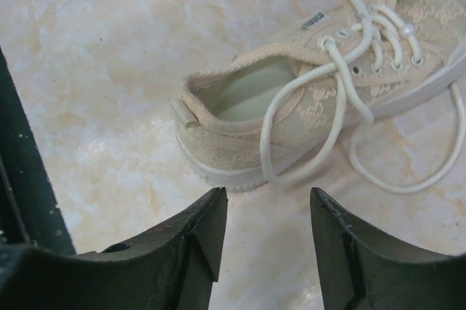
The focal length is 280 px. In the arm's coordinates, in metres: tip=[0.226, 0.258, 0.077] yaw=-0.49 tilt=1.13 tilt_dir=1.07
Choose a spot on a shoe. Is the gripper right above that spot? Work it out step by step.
Shoe: pixel (375, 55)
Going straight down, the gripper lands at: (266, 205)
Offset right in the picture: about 0.067 m
Offset up in the picture: about 0.088 m
Picture right, in the arm's axes = (cos(yaw), sin(yaw)) = (cos(-0.49), sin(-0.49)) = (0.882, -0.471)
Picture up, in the arm's axes = (-sin(yaw), cos(yaw)) = (0.471, 0.882)
Move = offset right * picture right + offset up * picture up = 0.067 * (0.882, -0.471) + 0.088 * (0.471, 0.882) = (0.101, 0.046) m
Goal = tip + move = (0.226, 0.258) + (0.101, 0.046) = (0.327, 0.304) m
Distance to move = sqrt(0.101^2 + 0.046^2) = 0.111 m
Lined up (within 0.02 m)? 0.111 >= 0.02, so no
